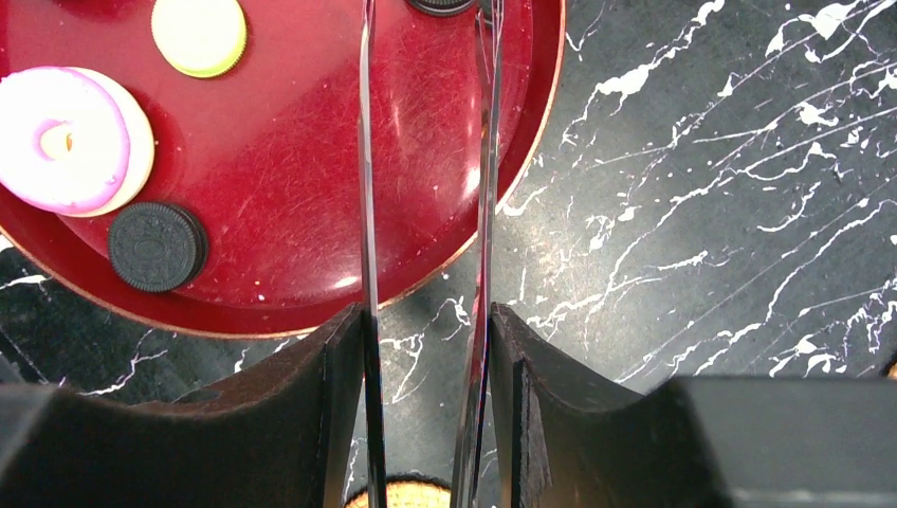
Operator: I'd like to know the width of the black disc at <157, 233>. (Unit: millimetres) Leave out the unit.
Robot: 47
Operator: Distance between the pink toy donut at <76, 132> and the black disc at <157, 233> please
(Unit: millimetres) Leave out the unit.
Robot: 53
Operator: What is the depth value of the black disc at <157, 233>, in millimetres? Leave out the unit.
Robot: 224
